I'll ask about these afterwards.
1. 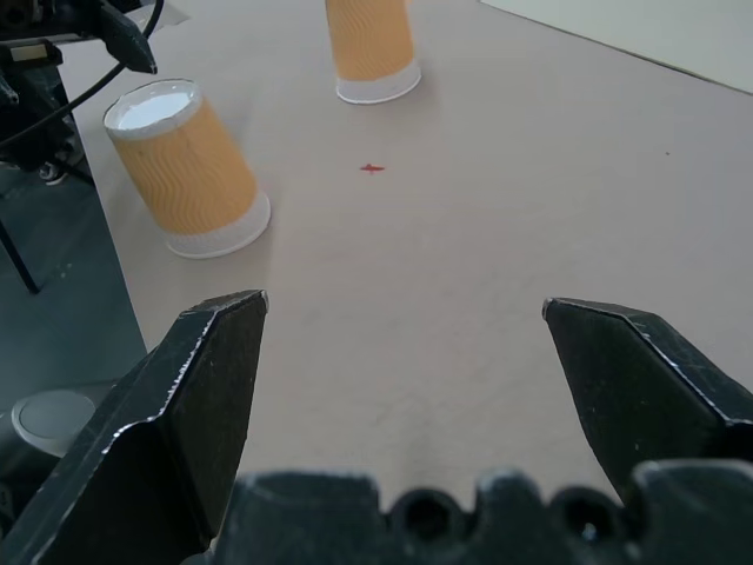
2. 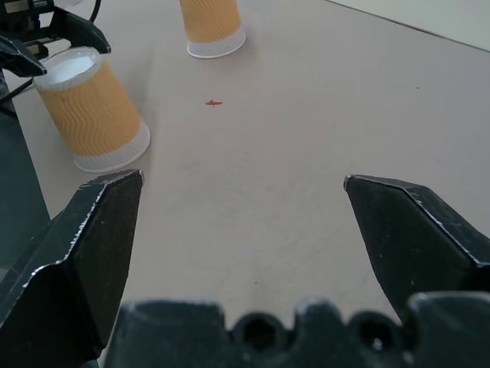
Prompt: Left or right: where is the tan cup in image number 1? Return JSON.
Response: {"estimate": "left"}

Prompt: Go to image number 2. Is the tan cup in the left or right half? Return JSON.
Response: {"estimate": "left"}

